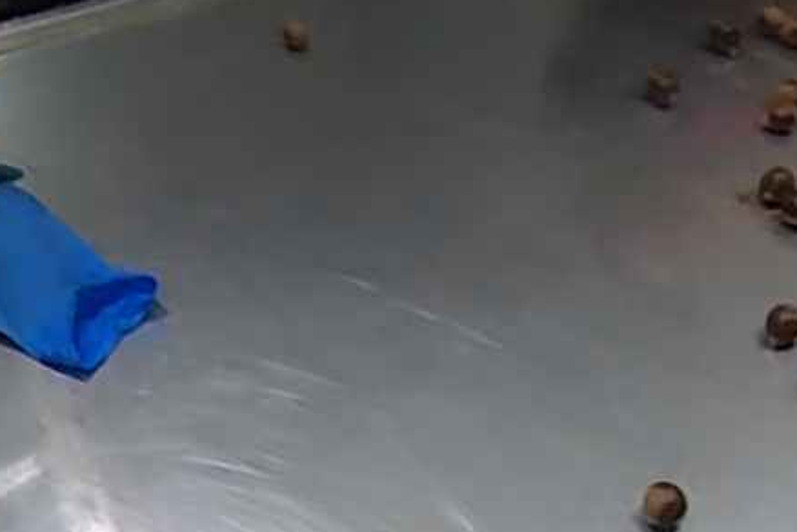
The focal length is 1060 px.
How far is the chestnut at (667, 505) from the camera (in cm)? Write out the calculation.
Opposite edges: (641, 504), (688, 504)
Real size ≈ 2.4 cm
Apparent size = 688 − 641 = 47 px
Distance from the camera = focal length × real size / apparent size = 1060 × 2.4 / 47 = 54.1 cm
